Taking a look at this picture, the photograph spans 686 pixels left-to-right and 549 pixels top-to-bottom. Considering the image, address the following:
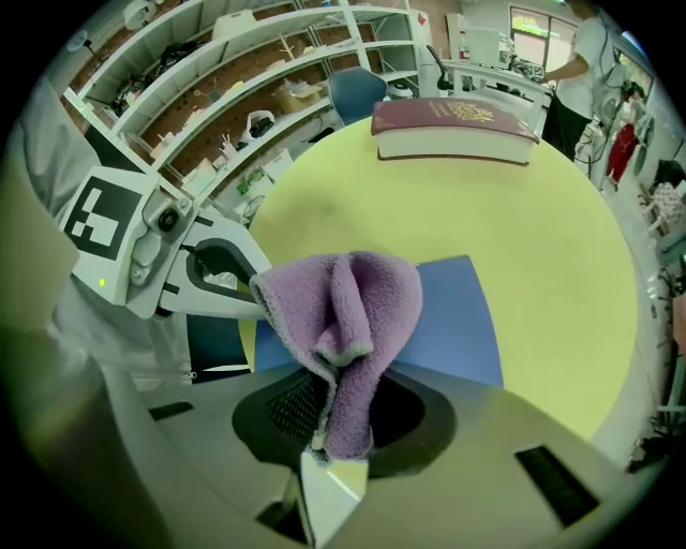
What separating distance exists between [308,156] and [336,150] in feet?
0.201

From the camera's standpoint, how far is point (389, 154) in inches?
7.58

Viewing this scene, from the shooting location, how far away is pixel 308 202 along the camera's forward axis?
212mm

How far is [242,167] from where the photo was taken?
4.408 ft

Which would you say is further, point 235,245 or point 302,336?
point 235,245

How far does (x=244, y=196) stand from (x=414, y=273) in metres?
1.570

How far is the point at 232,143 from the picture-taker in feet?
3.323

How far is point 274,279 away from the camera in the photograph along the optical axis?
8.7 centimetres

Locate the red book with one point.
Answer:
(456, 127)

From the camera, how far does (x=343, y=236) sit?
0.173 m

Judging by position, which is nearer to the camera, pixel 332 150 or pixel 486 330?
pixel 486 330

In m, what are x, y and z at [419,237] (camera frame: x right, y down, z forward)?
(0.069, -0.038, 0.148)

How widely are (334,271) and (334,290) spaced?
0.042 feet

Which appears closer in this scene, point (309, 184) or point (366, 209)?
point (366, 209)

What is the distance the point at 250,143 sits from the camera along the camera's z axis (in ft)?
3.190

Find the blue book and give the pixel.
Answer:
[456,312]

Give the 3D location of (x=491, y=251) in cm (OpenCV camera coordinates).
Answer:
(13.5, -2.3, 12.2)

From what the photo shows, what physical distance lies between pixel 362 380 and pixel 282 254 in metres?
0.166

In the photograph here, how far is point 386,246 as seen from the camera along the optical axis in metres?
0.154
